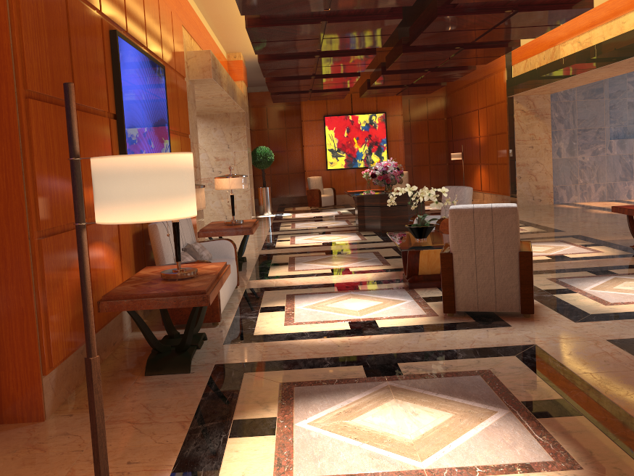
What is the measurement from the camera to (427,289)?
673 centimetres

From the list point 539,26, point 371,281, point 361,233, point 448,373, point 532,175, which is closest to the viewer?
point 448,373

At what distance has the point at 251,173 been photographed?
1653cm

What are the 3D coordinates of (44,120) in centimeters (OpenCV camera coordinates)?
(-162, -70, 377)

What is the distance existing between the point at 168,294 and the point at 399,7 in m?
6.13

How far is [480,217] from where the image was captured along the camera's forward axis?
525 centimetres

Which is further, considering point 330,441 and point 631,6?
point 631,6

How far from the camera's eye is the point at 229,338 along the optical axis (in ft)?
17.3

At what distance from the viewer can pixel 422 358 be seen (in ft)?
14.7

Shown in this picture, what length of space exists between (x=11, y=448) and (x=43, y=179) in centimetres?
148

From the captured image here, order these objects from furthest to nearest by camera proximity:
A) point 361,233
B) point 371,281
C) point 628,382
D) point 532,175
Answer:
point 532,175, point 361,233, point 371,281, point 628,382

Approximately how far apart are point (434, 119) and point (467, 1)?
14.9 m

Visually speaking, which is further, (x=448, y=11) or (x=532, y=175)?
(x=532, y=175)

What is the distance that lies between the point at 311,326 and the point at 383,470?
2614mm

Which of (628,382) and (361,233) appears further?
(361,233)

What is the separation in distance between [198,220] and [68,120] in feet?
25.9

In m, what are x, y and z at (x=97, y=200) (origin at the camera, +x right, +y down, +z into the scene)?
(-0.63, -0.11, 1.84)

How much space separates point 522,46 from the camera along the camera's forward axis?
14901 millimetres

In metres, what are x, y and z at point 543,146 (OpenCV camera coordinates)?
(5.61, -2.26, 15.97)

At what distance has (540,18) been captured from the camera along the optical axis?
30.5ft

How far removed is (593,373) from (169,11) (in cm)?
648

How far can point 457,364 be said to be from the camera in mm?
4302

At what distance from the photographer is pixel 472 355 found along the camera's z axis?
14.7 feet
